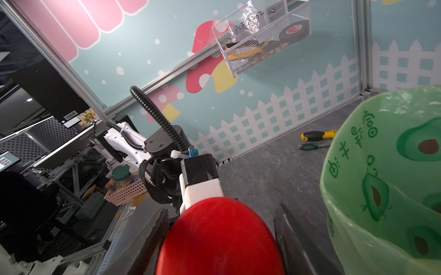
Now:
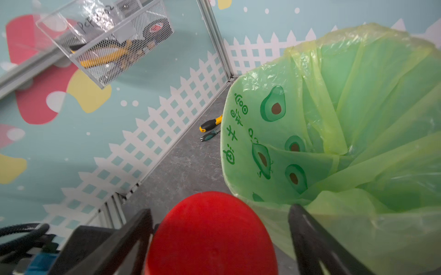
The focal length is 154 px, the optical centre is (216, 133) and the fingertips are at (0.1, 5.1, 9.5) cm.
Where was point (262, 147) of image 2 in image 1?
[382, 184]
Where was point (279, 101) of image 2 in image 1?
[438, 139]
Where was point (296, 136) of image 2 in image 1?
out of view
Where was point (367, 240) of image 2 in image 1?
out of view
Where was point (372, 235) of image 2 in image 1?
out of view
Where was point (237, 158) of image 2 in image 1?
[341, 176]
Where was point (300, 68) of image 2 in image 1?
out of view
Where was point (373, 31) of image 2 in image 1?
out of view
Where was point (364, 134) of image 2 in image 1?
out of view
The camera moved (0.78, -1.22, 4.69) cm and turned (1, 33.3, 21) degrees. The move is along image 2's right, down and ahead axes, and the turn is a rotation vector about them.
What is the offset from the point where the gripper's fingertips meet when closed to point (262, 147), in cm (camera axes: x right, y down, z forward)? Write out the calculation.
Match in image 1: (382, 184)
Lens distortion: small
Corrected for the turn = (382, 184) rotated by (-1, -33.3, -21) degrees = (260, 140)
Disparity in y = 140 − 147 = -7 px, too small to triangulate
Depth ≈ 27.5 cm
Right of the camera = (x − centre x) × depth ÷ focal length = (262 − 216) × 27.5 ÷ 154 = 8.2 cm
Down from the camera = (y − centre y) × depth ÷ focal length = (147 − 133) × 27.5 ÷ 154 = 2.5 cm
From the fingertips = (right, down, depth) − fingertips = (8.2, 2.5, 27.5) − (0.1, 5.1, 9.5) = (8.1, -2.6, 18.0) cm
Between the fingers? no
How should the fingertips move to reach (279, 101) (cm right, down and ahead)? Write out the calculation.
Match in image 1: (438, 139)
Lens distortion: small
Corrected for the turn = (438, 139) rotated by (-1, -33.3, -21) degrees = (273, 102)
Disparity in x = 273 − 279 = -6 px, too small to triangulate
Depth ≈ 26.0 cm
Right of the camera ≈ 10.6 cm
Down from the camera ≈ -5.0 cm
From the fingertips = (right, down, depth) − fingertips = (10.6, -5.0, 26.0) − (0.1, 5.1, 9.5) = (10.5, -10.1, 16.5) cm
Between the fingers? no
